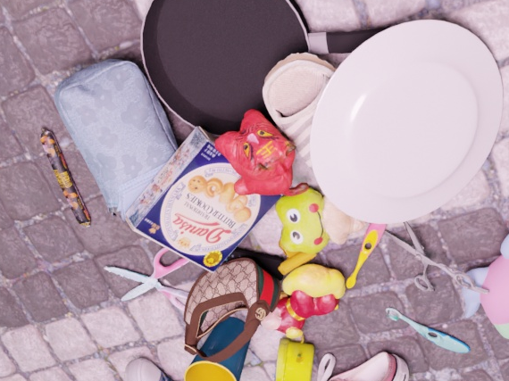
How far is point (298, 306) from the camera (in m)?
1.10
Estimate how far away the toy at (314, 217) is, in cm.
106.9
